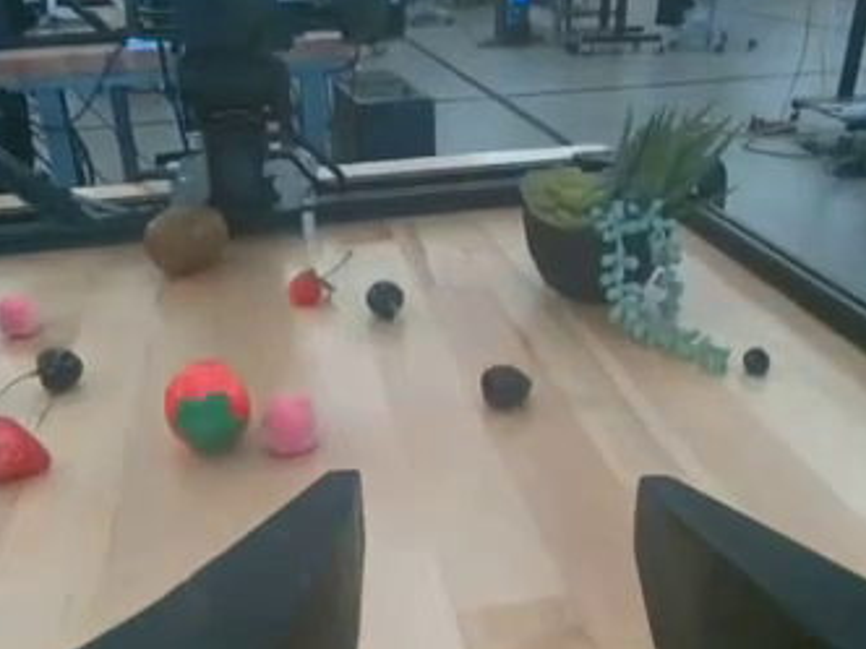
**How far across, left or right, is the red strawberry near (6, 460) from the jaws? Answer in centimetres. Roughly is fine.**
20 cm to the left

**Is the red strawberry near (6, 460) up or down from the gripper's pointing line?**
down

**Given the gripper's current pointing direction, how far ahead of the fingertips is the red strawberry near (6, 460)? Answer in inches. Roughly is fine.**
11 in

